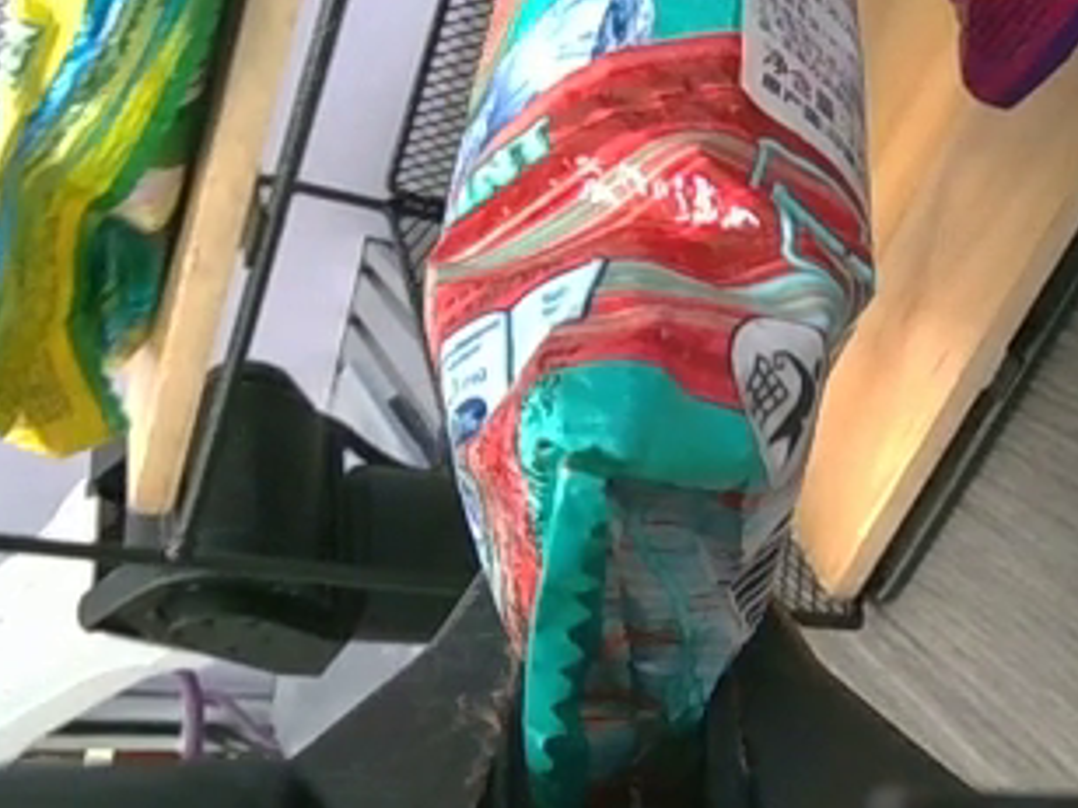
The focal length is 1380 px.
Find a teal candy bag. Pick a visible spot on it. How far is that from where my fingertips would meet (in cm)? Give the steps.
Where the fingertips would meet: pixel (641, 587), depth ≈ 14.9 cm
Teal candy bag: pixel (649, 274), depth ≈ 10.4 cm
Ahead = object depth - fingertip depth = 10.4 - 14.9 = -4.5 cm
Right of the fingertips ≈ 0.1 cm
Down from the fingertips ≈ -2.9 cm
Straight-line distance = √(ahead² + right² + down²) = √((-4.5)² + 0.1² + (-2.9)²) = 5.4 cm
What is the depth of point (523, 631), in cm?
10.4
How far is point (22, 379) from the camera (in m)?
0.229
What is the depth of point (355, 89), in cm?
36.5
